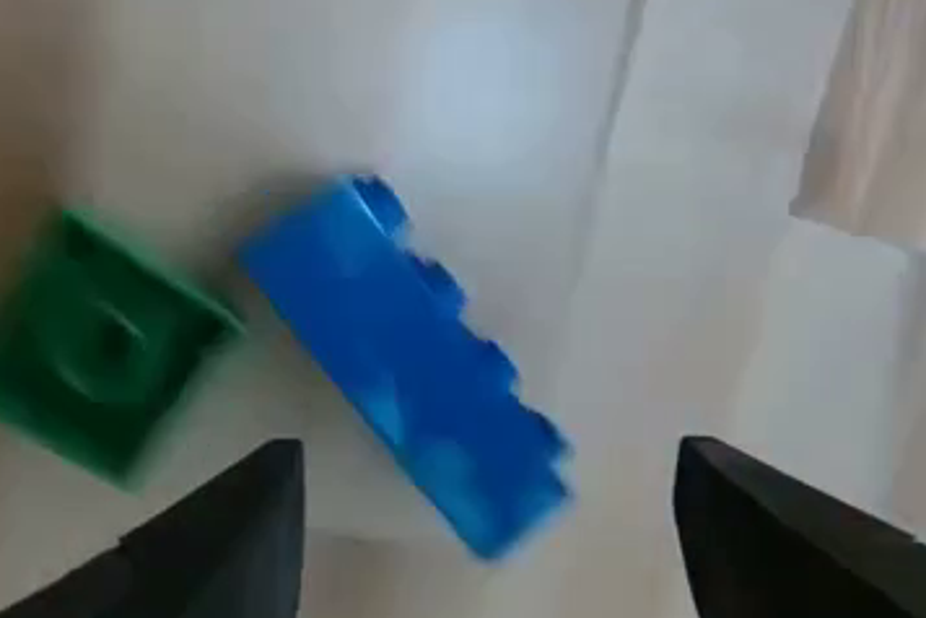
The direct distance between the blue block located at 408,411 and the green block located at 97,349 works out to 0.047 m.
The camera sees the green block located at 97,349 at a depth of 0.122 m.
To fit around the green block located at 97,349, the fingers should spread 0.029 m.
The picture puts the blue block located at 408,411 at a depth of 0.129 m.
